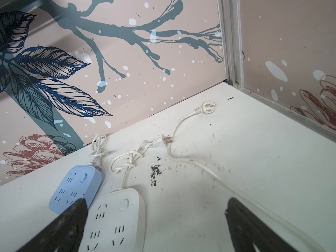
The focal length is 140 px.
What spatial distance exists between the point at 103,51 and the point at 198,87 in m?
0.326

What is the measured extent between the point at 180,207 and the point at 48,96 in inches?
18.59

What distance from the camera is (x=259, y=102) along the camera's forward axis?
1.155ft

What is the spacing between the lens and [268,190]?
0.213m

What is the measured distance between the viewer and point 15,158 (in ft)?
1.514

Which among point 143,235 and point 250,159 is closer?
point 143,235

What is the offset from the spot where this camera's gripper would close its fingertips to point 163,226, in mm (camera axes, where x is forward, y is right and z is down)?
(123, 2, 95)

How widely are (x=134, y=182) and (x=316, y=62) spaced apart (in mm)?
391

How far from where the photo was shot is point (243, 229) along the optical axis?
0.262 ft

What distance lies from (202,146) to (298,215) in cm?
16.1

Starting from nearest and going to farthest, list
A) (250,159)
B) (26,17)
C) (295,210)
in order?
(295,210), (250,159), (26,17)

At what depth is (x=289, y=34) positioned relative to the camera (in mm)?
286

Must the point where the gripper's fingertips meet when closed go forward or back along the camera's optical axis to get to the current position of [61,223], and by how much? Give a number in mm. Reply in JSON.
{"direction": "back", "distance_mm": 28}

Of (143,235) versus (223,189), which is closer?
(143,235)

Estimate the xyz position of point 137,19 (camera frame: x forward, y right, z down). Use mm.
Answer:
(370, -82, -269)

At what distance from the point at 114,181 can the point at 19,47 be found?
1.339 ft

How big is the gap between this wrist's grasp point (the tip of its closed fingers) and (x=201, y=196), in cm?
16.2

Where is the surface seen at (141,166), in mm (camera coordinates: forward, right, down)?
(323, -64, 85)

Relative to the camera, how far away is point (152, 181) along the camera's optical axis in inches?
11.11

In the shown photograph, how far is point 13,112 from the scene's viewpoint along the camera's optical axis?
39.9 cm

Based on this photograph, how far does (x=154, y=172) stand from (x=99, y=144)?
9.39 inches

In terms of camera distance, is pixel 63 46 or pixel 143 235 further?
pixel 63 46

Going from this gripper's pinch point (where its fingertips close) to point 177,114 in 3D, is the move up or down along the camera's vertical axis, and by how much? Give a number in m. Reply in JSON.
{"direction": "up", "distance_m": 0.079}

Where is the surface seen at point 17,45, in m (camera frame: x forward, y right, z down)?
(0.331, -0.389, -0.196)

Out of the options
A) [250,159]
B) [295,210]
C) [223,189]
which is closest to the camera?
[295,210]

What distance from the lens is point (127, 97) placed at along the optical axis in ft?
1.529

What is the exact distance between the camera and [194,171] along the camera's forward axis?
0.271 meters
